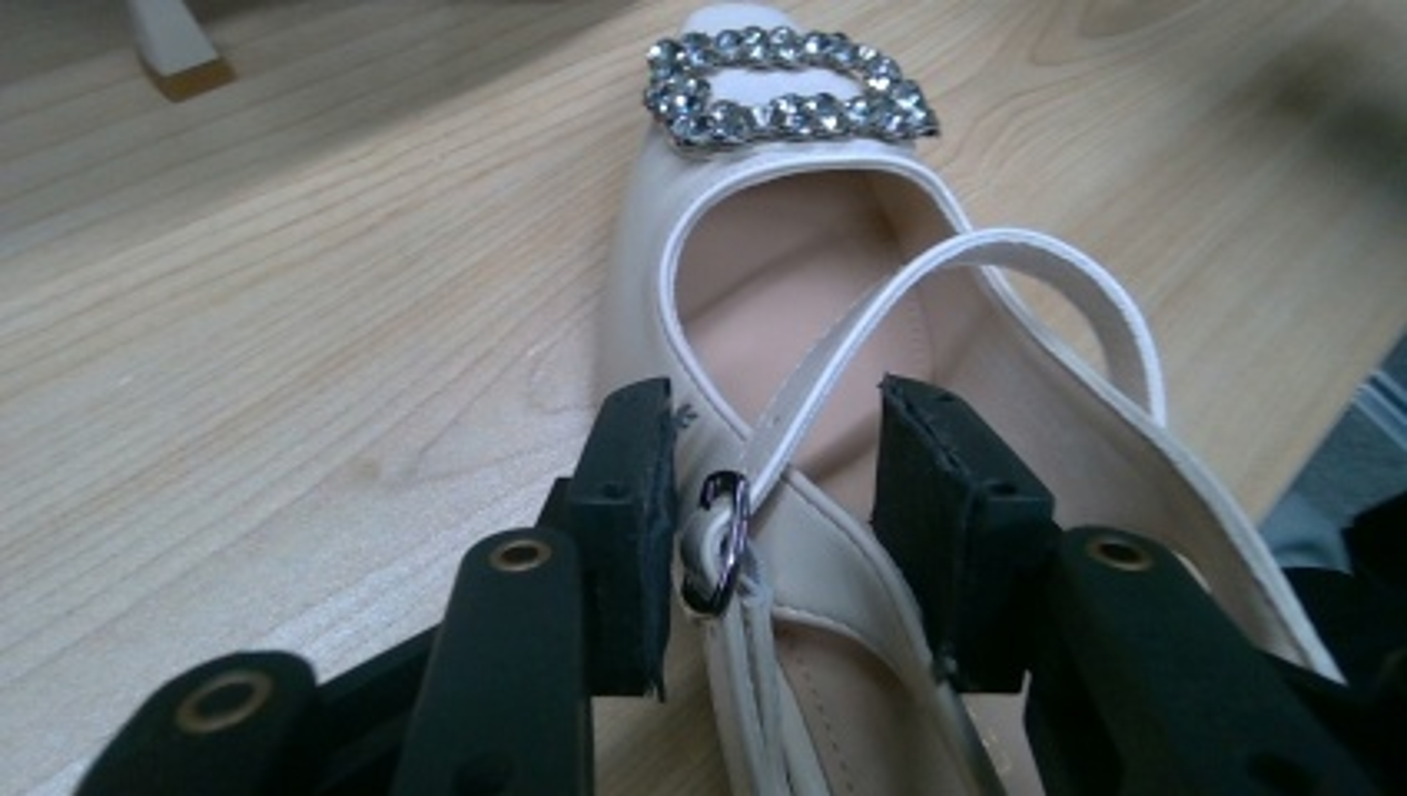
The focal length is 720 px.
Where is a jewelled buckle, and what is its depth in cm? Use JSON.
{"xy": [711, 124], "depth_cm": 13.6}
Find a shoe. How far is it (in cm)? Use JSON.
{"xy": [808, 280], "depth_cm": 17.6}
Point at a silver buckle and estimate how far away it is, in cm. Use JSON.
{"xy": [705, 601], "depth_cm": 8.5}
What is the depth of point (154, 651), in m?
0.123
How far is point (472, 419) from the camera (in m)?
0.150
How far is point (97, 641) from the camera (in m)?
0.122
